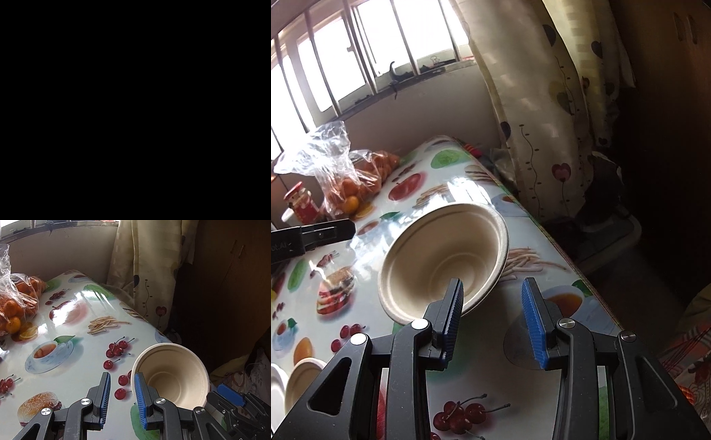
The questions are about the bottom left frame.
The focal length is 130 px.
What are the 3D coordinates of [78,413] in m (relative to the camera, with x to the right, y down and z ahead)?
(-0.032, 0.048, 0.059)

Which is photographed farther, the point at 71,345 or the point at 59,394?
the point at 71,345

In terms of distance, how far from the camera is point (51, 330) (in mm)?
246

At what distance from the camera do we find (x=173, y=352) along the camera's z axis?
0.22 metres

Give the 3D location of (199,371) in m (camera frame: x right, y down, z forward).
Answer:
(0.112, 0.068, 0.198)

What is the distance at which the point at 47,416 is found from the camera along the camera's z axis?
51 millimetres

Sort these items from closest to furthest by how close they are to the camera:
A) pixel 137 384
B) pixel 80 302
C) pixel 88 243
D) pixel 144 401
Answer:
pixel 144 401 < pixel 137 384 < pixel 80 302 < pixel 88 243

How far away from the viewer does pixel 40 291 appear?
11.34 inches

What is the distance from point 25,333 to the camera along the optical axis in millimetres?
222

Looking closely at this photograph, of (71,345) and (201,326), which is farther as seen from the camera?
(201,326)

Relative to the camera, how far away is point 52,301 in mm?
311

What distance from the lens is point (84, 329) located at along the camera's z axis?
0.27 m

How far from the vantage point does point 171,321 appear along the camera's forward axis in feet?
2.27

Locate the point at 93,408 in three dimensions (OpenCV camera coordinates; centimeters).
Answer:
(-2.6, 4.9, 6.8)

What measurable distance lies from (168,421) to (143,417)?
20mm

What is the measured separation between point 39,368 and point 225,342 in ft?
3.16

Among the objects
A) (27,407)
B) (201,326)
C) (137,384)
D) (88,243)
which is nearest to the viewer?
(137,384)

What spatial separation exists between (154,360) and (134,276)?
0.984 ft

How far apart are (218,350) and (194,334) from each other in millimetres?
222

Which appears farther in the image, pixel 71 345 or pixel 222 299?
pixel 222 299

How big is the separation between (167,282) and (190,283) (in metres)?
0.45

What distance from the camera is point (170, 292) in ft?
1.47

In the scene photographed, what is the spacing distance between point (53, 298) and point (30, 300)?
0.274 ft
